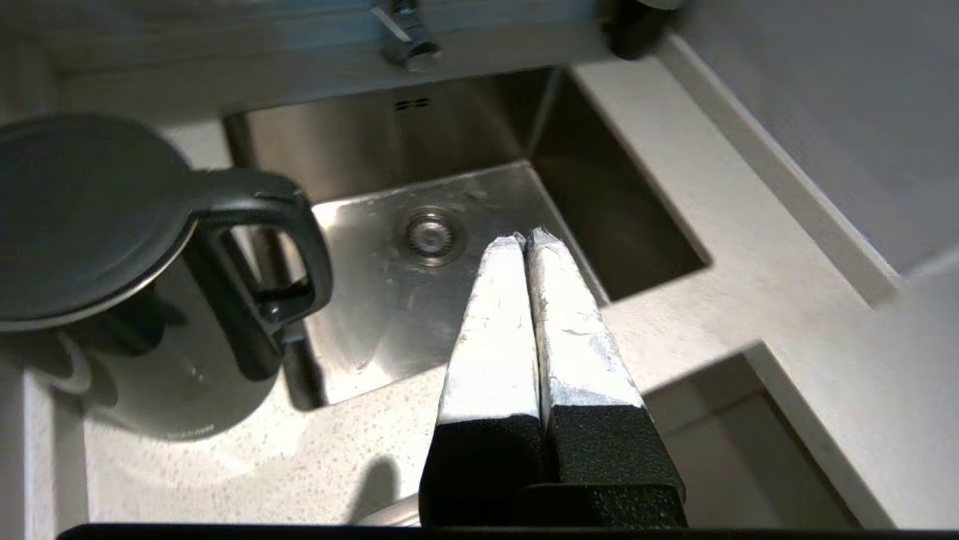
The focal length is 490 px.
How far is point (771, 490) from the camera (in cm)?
63.5
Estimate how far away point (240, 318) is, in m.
0.325
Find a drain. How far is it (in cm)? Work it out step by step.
Position in the image: (431, 229)
Edges: (408, 250), (457, 221)
Span in the image = √((457 − 408)² + (250 − 221)²) = 57 px
True span ≈ 9.9 cm
Depth = focal length × true span ÷ span in the image = 490 × 9.9 ÷ 57 = 85.1 cm
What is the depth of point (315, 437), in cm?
41.9
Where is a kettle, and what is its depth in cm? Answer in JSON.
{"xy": [144, 321], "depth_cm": 24.7}
